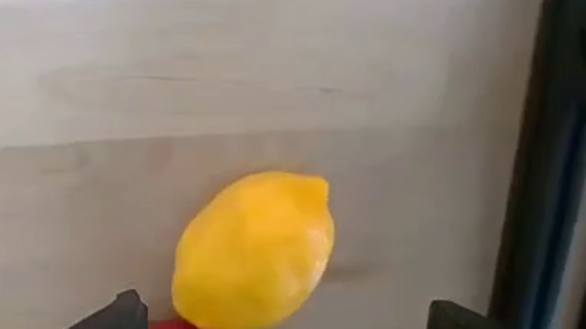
Q: If you numbered the lemon at 254,252 and the black frame rail at 528,183 from left to right, which would get number 1: the lemon at 254,252 or the black frame rail at 528,183?
A: The lemon
Q: With x increasing toward the image's left edge, which of the black frame rail at 528,183 or the lemon at 254,252 has the larger x?
A: The lemon
Q: If the photo were rotated 90 degrees clockwise, which would be further right: the lemon at 254,252 or the black frame rail at 528,183?
A: The black frame rail
